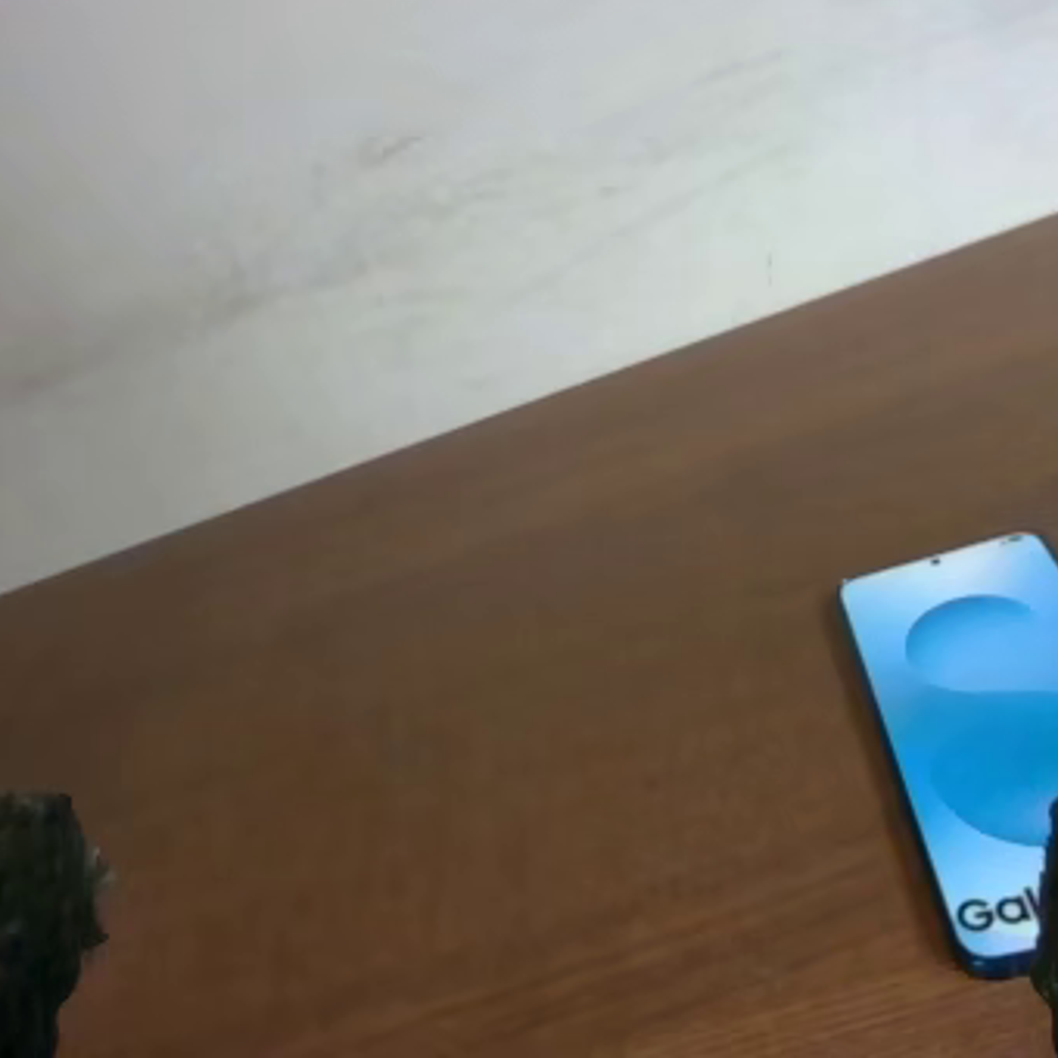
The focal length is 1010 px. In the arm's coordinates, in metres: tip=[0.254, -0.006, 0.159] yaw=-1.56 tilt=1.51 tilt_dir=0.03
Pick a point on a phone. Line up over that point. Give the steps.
Phone: pixel (1022, 717)
Spot straight below the gripper: below the image
Offset right in the image ≈ 0.079 m
Offset up in the image ≈ 0.160 m
Image right, in the arm's axes = (cos(yaw), sin(yaw)) = (cos(-1.56), sin(-1.56)) = (0.011, -1.000)
Image up, in the arm's axes = (-sin(yaw), cos(yaw)) = (1.000, 0.011)
Move = offset right × image right + offset up × image up = 0.079 × (0.011, -1.000) + 0.160 × (1.000, 0.011) = (0.161, -0.077) m
Target = tip + move = (0.254, -0.006) + (0.161, -0.077) = (0.415, -0.083) m
Distance to move = √(0.161² + (-0.077)²) = 0.178 m
Lined up already (within 0.02 m)? 0.178 ≥ 0.02, so no
